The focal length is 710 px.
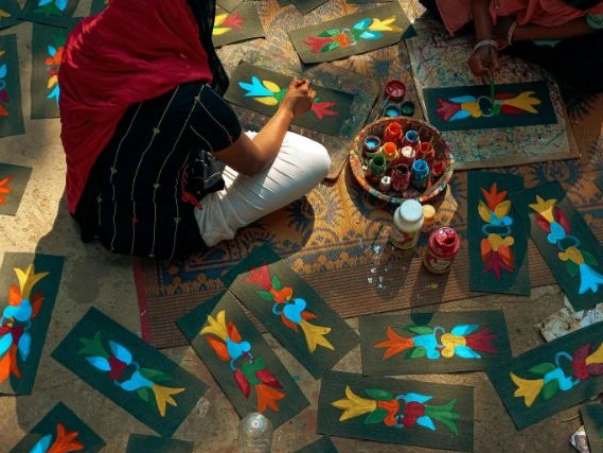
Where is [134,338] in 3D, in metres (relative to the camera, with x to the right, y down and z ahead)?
(-0.71, 0.48, 3.01)

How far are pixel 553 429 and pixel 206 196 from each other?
5.65 feet

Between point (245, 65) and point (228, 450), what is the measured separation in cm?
195

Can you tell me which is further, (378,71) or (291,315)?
(378,71)

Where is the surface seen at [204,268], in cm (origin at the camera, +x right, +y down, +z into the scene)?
(-43, 19, 318)

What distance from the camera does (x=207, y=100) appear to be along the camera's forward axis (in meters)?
2.55

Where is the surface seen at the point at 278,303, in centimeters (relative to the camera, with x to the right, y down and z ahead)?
(-10, 34, 310)

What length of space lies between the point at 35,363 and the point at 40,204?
776 mm

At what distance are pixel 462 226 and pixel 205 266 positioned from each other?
1204mm

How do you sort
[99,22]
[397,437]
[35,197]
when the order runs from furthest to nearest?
[35,197] → [397,437] → [99,22]

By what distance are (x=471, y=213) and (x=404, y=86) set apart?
0.74 metres

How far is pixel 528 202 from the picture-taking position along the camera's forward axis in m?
3.34

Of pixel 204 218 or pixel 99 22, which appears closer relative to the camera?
pixel 99 22

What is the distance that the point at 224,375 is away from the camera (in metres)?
2.93

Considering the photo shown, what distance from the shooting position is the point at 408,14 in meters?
3.91

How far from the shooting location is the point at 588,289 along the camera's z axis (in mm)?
3139

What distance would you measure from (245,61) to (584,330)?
6.95 ft

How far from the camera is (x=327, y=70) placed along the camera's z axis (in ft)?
12.2

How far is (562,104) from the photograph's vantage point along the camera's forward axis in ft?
11.8

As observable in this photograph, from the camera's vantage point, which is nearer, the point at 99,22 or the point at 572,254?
the point at 99,22

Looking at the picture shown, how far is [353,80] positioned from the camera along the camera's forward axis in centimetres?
370

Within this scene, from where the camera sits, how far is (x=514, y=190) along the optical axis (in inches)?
133

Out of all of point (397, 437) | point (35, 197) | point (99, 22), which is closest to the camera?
point (99, 22)
